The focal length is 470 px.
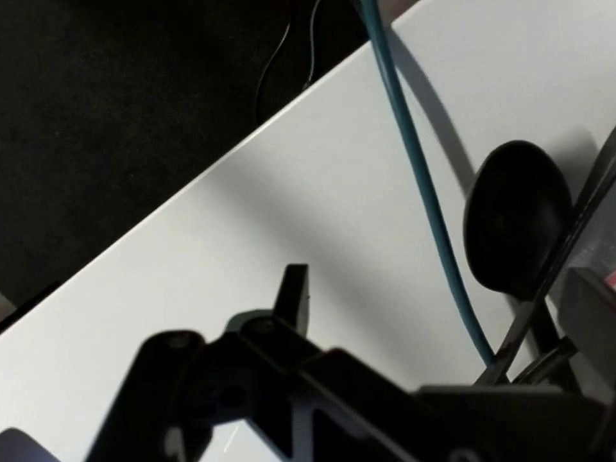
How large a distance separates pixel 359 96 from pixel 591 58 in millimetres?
120

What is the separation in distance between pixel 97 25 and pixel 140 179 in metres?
0.434

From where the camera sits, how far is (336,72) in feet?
0.871

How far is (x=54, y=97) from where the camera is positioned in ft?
4.709

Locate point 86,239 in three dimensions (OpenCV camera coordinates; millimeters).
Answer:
(-750, 30, 1669)

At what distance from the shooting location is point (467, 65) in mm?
243

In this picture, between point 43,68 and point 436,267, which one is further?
point 43,68

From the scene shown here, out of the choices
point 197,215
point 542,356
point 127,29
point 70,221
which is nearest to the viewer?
point 542,356

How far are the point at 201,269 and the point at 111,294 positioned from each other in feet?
0.322

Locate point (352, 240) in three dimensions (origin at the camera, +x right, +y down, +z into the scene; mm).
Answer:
(30, 7, 316)

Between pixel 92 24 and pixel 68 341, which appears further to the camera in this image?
pixel 92 24

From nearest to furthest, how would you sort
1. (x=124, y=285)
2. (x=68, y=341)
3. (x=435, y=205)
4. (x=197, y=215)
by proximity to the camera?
1. (x=435, y=205)
2. (x=197, y=215)
3. (x=124, y=285)
4. (x=68, y=341)

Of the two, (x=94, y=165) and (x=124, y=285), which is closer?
(x=124, y=285)

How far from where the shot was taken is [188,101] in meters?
1.321

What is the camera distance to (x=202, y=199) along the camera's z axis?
1.097 ft

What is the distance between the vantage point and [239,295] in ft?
1.213

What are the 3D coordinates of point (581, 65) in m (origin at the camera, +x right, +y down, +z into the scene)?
(0.137, -0.083, 0.227)

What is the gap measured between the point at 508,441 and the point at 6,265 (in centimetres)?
209.8

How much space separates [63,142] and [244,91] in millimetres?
632

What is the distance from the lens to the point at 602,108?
233mm

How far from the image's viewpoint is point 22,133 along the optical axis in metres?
1.530

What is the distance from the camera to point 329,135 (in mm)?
285

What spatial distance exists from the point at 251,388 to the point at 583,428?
7.2 centimetres
